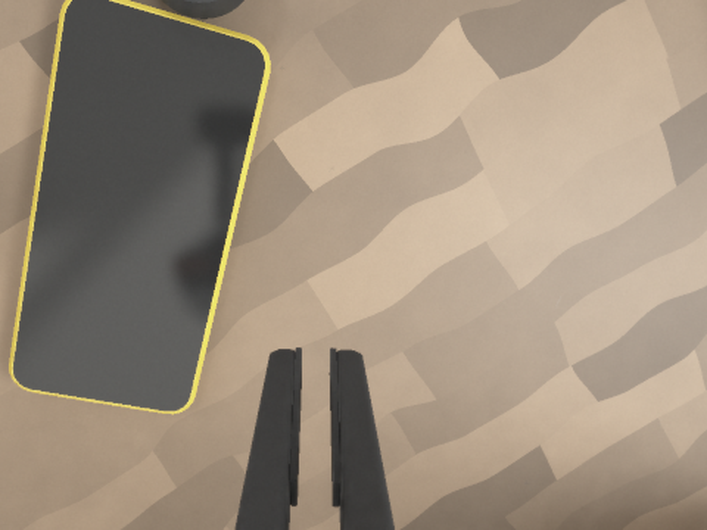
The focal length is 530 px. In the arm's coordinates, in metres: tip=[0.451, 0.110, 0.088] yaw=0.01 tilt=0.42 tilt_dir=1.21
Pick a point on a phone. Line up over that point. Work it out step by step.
Phone: at (134, 203)
Spot straight below the gripper: (280, 265)
Error right in the picture ≈ -0.053 m
Error up in the picture ≈ 0.028 m
Picture right, in the arm's axes = (cos(yaw), sin(yaw)) = (cos(0.01), sin(0.01)) = (1.000, 0.010)
Picture up, in the arm's axes = (-sin(yaw), cos(yaw)) = (-0.010, 1.000)
Move = error right · picture right + error up · picture up = -0.053 · (1.000, 0.010) + 0.028 · (-0.010, 1.000) = (-0.053, 0.027) m
Target = tip + move = (0.451, 0.110) + (-0.053, 0.027) = (0.398, 0.137) m
Length of the move = √((-0.053)² + 0.027²) = 0.059 m
Lined up to begin with (within 0.02 m)? 0.059 ≥ 0.02, so no
